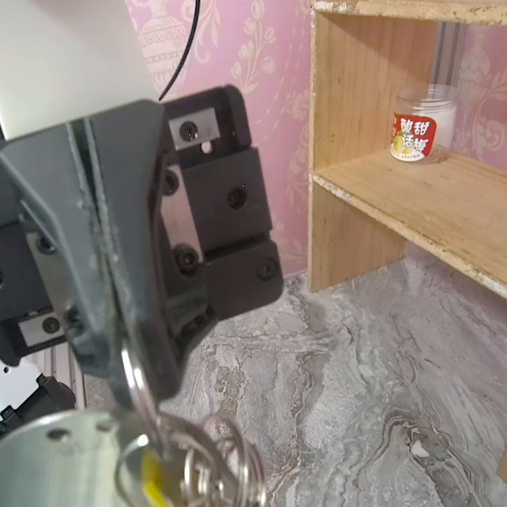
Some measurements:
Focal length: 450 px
1. Not the length, the width: how wide is the jar at pixel 424,123?
A. 181 millimeters
B. 83 millimeters
B. 83 millimeters
2. Estimate the distance between the camera and the jar at pixel 424,123.
A. 196 millimeters
B. 111 millimeters
C. 347 millimeters
D. 616 millimeters
D. 616 millimeters
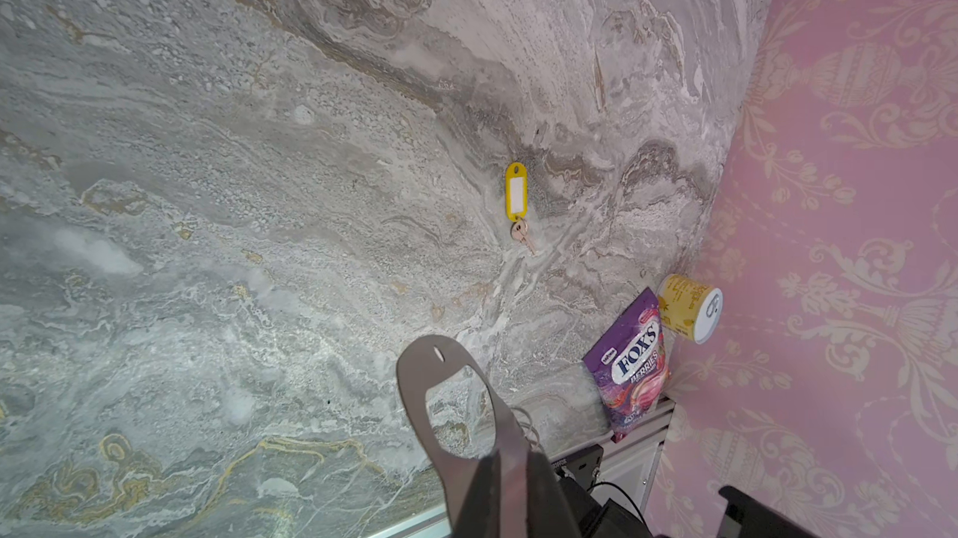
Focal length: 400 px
3. Not the length, the width: how wide is the yellow can at pixel 689,300?
A. 39 millimeters
B. 86 millimeters
B. 86 millimeters
4. Estimate the distance between the camera and the yellow tag at pixel 517,175.
A. 158 millimeters
B. 346 millimeters
B. 346 millimeters
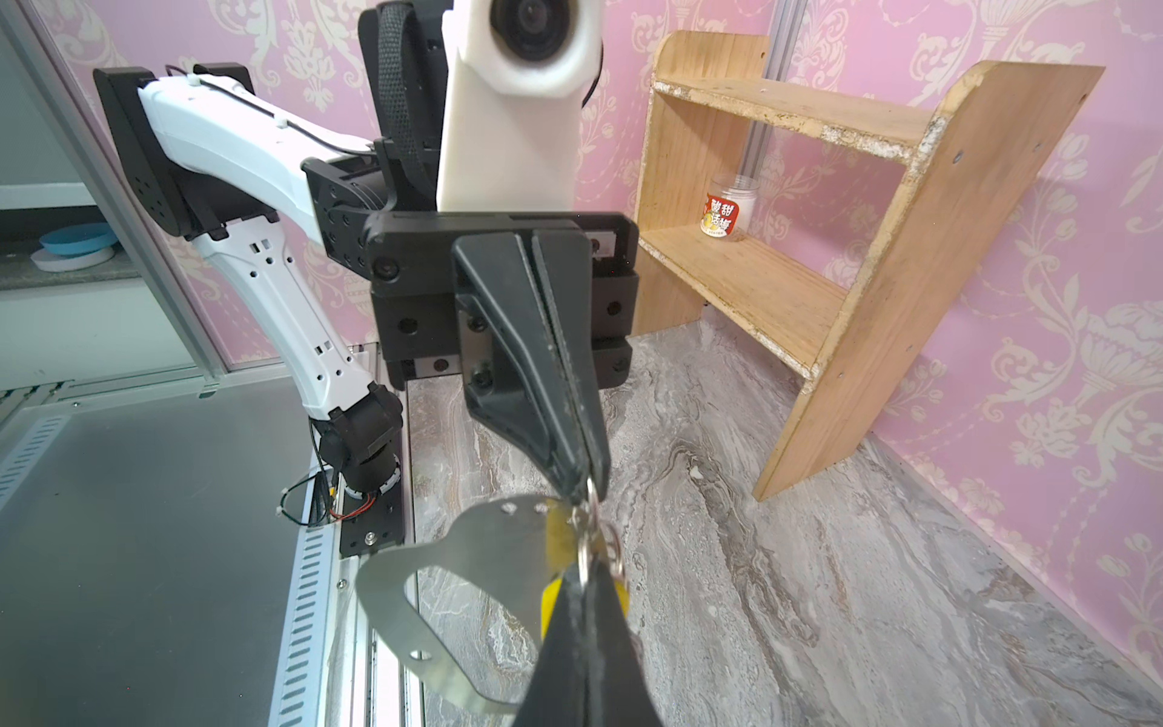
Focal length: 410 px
5. Estimate the distance between the camera and the jar at pixel 733,192.
A. 153 millimeters
B. 320 millimeters
C. 667 millimeters
D. 1389 millimeters
C. 667 millimeters
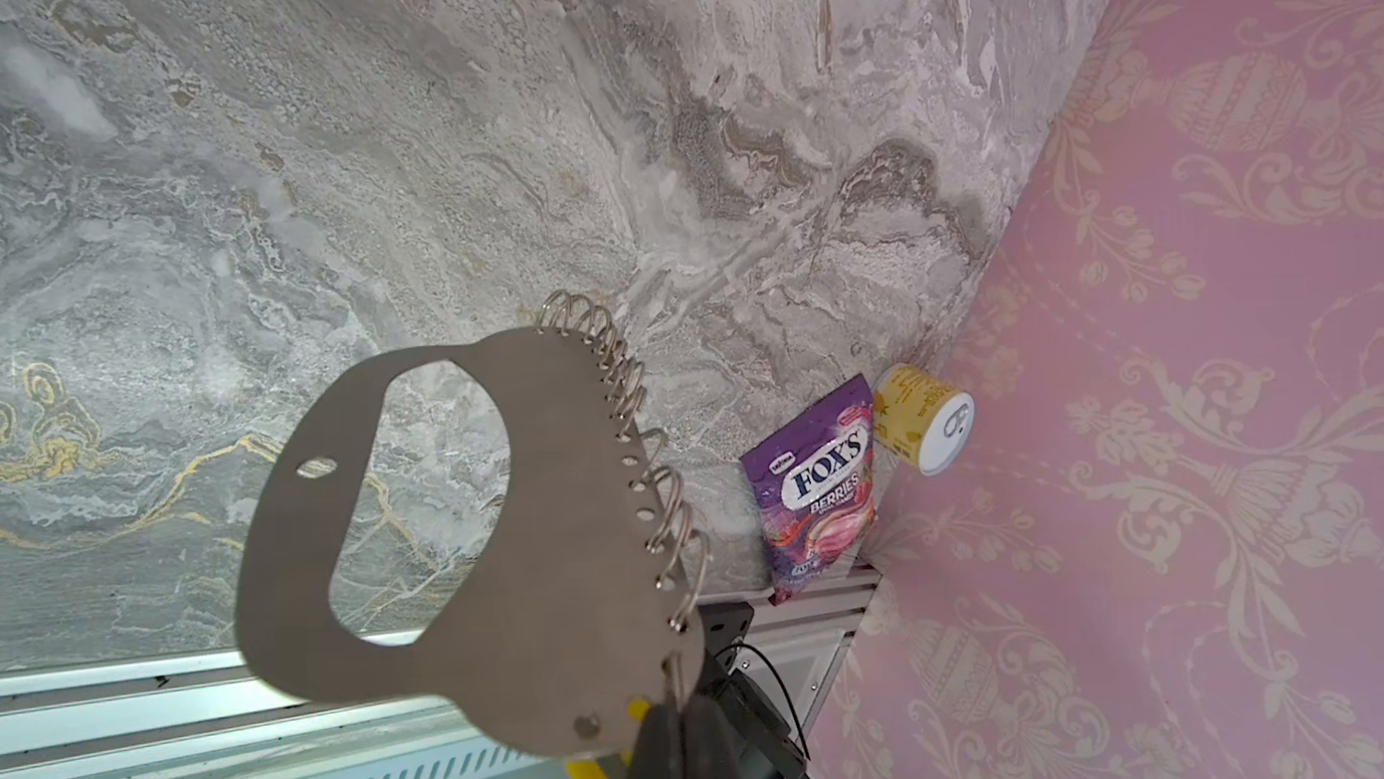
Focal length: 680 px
6. Estimate the distance between the camera and the purple candy bag at pixel 810,468.
A. 552 millimeters
B. 1083 millimeters
C. 282 millimeters
D. 144 millimeters
A. 552 millimeters
